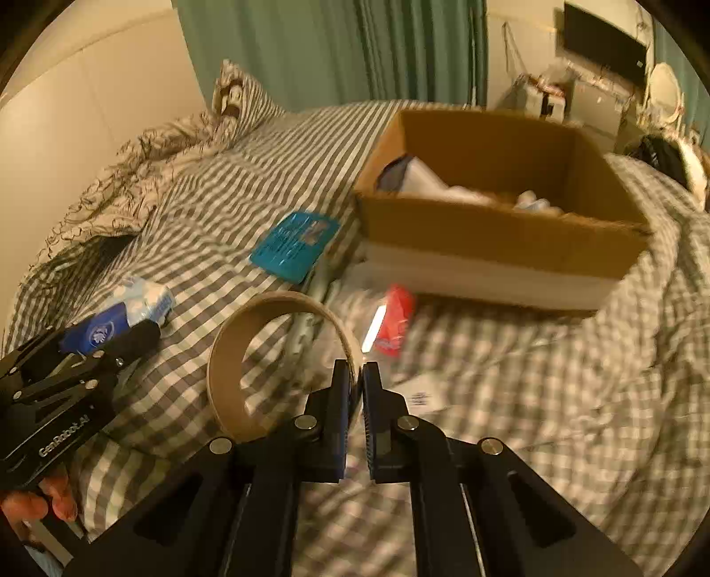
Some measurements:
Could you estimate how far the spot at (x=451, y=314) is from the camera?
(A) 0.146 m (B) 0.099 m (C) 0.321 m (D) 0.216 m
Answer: (D)
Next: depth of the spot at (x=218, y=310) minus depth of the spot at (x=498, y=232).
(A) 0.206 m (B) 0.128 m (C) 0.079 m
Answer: (C)
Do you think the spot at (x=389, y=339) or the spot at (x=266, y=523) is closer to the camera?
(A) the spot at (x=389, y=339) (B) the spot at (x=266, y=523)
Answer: (B)
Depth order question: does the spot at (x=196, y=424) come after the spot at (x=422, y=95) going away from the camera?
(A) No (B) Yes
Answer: (A)
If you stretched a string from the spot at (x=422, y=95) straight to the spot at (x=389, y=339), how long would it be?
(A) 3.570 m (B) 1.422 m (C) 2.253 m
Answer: (C)
